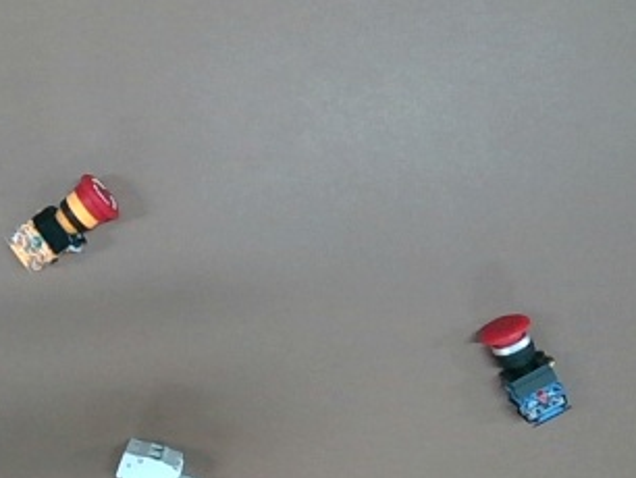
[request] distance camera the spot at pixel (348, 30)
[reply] 23.4 inches.
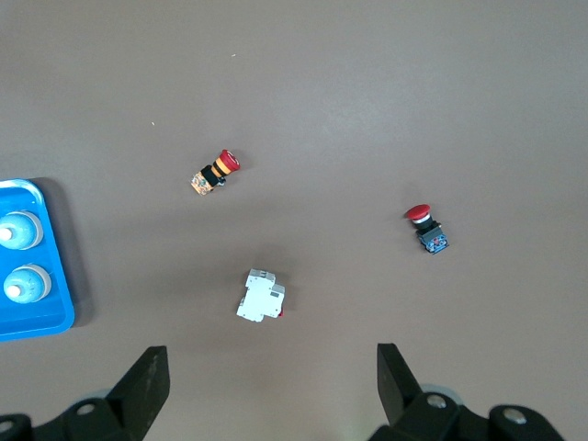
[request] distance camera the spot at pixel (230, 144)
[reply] 22.5 inches.
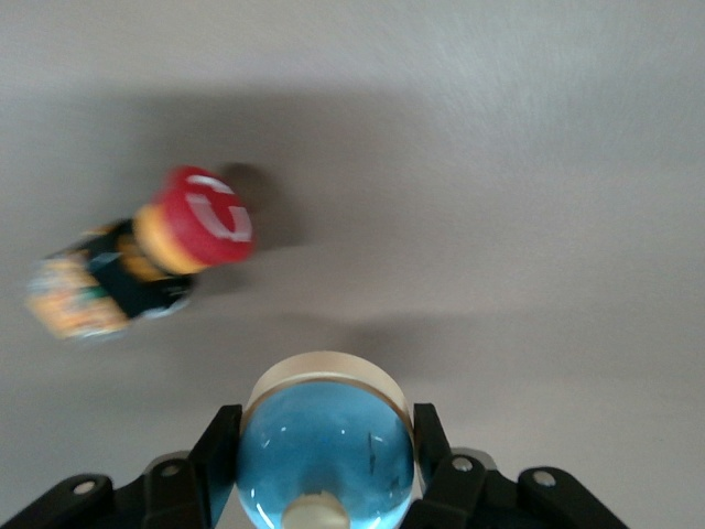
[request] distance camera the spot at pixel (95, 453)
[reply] 8.6 inches.
